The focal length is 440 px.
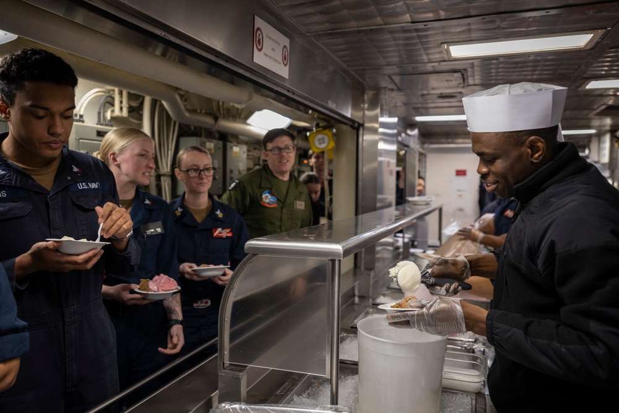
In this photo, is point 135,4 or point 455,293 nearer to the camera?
point 135,4

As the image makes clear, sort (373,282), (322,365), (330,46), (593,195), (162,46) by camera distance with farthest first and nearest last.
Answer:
(373,282), (330,46), (162,46), (322,365), (593,195)

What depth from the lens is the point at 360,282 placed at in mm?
2979

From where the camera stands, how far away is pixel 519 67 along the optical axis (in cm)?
307

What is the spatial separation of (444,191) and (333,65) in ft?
23.4

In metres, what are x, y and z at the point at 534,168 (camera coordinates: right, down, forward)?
(0.63, -0.11, 1.24)

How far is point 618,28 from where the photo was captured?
7.48 ft

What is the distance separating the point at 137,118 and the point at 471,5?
394cm

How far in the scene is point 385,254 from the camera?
3.91 metres

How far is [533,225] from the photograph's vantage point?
44.8 inches

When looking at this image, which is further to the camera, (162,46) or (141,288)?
(141,288)

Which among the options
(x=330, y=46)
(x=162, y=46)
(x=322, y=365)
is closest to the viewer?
(x=322, y=365)

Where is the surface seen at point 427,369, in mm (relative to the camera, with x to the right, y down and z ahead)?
(336, 465, 1250)

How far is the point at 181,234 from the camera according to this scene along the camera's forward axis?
103 inches

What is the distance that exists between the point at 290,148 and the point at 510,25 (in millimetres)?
1640

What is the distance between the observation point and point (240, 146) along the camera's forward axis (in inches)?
239

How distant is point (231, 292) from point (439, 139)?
740 centimetres

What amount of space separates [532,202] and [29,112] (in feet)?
5.15

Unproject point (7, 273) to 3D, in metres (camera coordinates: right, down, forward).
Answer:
(-0.90, 0.20, 1.31)

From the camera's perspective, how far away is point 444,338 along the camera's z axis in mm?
1300

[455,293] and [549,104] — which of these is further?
[455,293]

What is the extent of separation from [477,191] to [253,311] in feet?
29.1

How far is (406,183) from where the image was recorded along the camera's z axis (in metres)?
6.25
